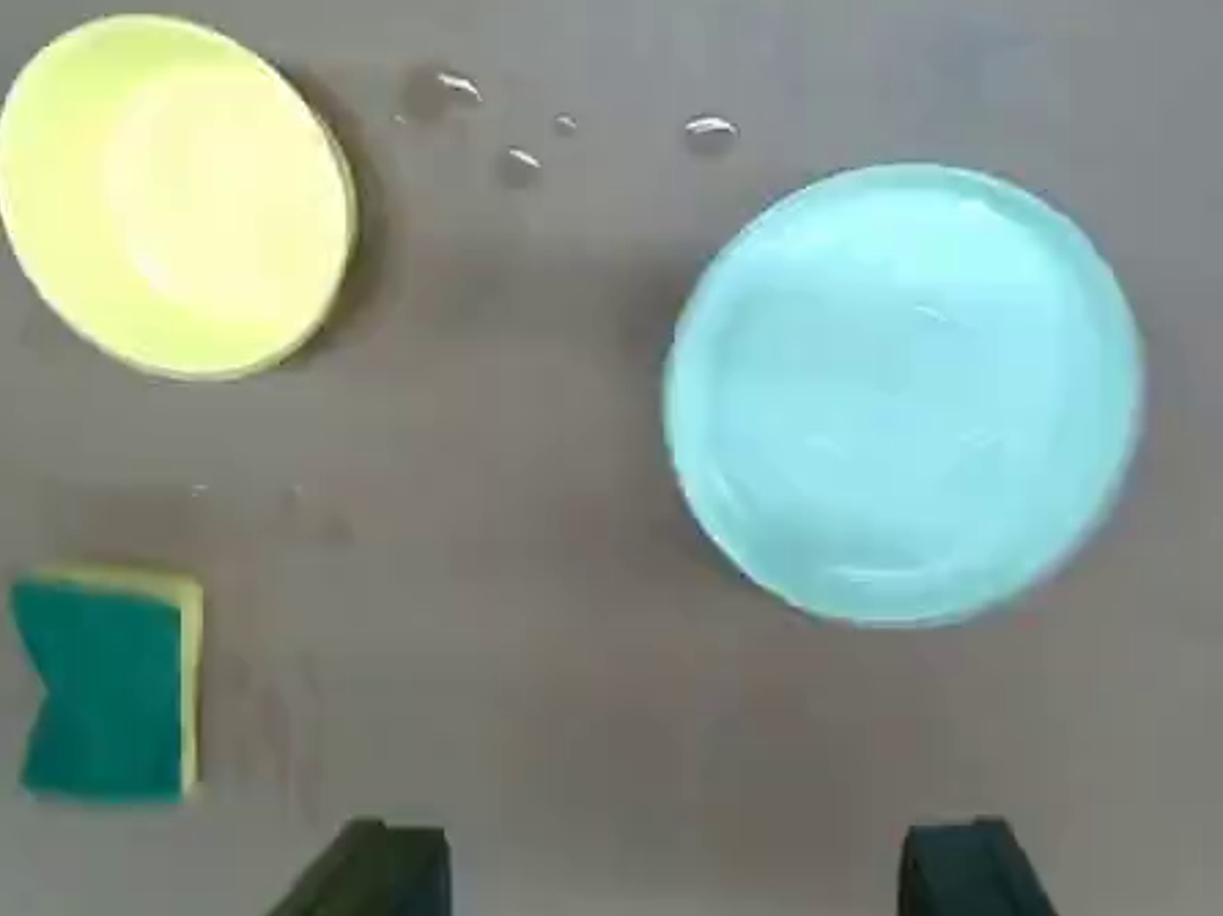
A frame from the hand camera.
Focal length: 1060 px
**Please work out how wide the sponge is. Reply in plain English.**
64 mm

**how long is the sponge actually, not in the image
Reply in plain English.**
I make the sponge about 106 mm.

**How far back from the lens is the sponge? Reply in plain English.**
447 mm.

